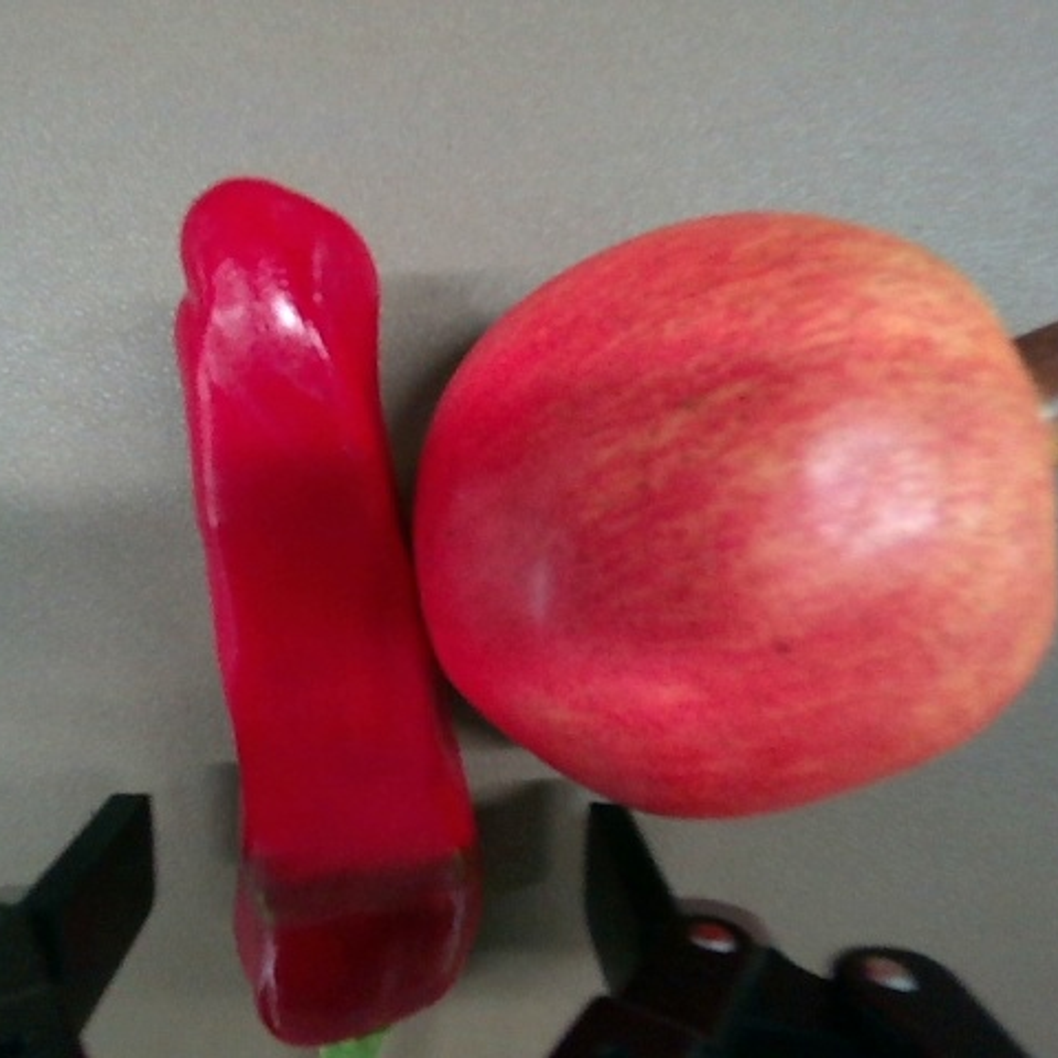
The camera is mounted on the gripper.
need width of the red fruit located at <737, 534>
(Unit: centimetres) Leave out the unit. 6.8
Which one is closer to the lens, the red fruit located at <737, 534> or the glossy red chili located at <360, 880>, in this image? red fruit
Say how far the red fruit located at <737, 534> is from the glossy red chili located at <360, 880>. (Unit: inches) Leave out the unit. 3.1
